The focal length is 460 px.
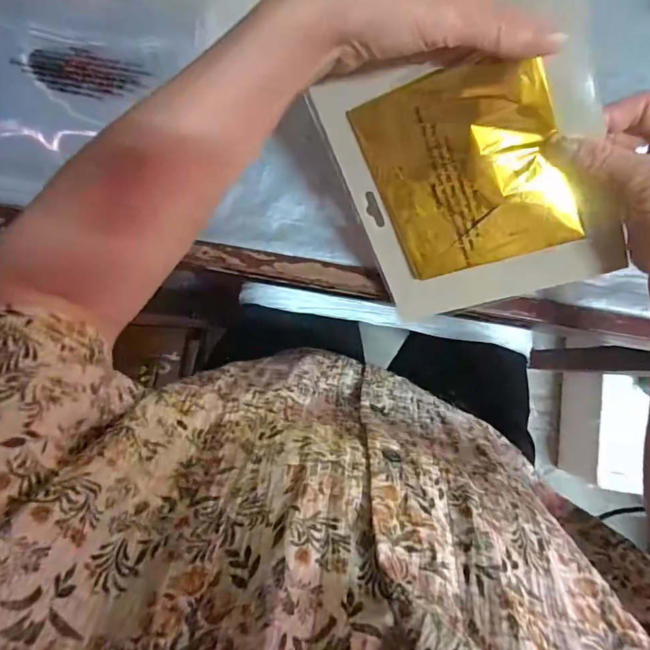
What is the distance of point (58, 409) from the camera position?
0.22 metres

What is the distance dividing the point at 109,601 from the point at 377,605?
0.10 metres

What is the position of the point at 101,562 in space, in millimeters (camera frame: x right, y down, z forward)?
(-87, 91, 195)

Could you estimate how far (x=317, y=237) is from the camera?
418 millimetres

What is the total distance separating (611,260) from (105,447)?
1.076 ft

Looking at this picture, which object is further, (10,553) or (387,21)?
(387,21)

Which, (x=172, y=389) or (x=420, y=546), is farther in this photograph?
(x=172, y=389)

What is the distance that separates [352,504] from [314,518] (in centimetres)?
2.2

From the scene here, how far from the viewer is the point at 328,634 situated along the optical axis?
0.592 ft

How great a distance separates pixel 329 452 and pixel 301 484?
33mm

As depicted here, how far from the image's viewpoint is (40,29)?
410 millimetres

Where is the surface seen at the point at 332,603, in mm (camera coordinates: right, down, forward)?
(4, 108, 191)

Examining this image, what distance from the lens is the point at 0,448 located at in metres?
0.20

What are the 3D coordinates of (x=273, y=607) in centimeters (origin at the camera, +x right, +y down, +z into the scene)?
(-1.8, 10.1, 17.8)

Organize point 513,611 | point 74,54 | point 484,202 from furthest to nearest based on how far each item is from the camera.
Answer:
point 74,54 > point 484,202 > point 513,611

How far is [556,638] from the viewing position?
209 millimetres

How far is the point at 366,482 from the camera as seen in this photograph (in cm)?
24.9

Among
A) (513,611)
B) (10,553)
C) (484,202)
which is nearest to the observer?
(10,553)

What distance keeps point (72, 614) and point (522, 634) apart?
0.17 metres

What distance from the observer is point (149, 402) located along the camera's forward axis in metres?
0.27

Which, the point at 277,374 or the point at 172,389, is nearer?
the point at 172,389

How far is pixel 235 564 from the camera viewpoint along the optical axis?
198 millimetres

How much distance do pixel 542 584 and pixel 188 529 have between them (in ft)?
0.55
